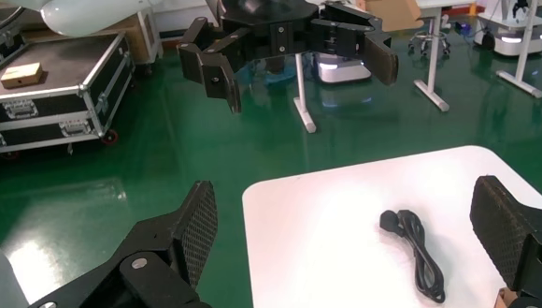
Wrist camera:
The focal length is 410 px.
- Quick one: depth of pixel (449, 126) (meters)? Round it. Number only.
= 2.3
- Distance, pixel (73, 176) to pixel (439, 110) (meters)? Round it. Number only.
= 2.2
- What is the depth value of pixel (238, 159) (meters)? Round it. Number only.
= 2.3
